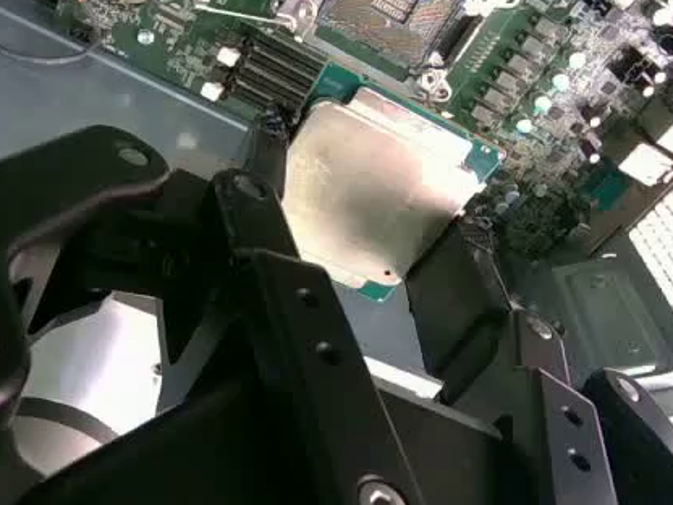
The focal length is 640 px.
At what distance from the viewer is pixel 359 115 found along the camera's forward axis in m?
0.140

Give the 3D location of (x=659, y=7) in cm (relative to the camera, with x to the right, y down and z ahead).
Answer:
(15.3, -11.6, 30.2)

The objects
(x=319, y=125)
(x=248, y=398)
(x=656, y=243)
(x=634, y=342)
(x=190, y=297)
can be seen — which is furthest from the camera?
(x=656, y=243)

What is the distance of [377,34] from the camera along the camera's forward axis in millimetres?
310

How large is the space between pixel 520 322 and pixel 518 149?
0.247 metres

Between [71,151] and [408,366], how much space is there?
0.610 ft

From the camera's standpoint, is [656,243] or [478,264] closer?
[478,264]

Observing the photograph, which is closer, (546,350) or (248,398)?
(248,398)

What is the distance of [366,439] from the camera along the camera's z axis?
0.236 feet

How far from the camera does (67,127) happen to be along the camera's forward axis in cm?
26.1

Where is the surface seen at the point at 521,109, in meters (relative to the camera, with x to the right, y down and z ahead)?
(0.097, -0.075, 0.336)

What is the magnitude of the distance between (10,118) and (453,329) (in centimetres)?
20.1

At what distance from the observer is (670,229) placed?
31.5 cm

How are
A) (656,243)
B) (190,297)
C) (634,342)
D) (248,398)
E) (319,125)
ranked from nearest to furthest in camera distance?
(248,398)
(190,297)
(319,125)
(634,342)
(656,243)

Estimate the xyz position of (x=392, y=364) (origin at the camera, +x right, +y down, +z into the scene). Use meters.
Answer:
(0.022, 0.044, 0.254)

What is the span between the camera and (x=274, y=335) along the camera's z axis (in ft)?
0.265

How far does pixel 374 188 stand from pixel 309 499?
3.61 inches

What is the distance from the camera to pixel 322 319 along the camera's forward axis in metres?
0.086

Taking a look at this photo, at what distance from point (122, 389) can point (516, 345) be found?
0.341m

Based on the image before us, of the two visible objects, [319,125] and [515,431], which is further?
[319,125]

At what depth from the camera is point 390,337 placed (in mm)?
273

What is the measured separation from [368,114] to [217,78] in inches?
7.38

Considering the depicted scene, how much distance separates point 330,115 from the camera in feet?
0.454
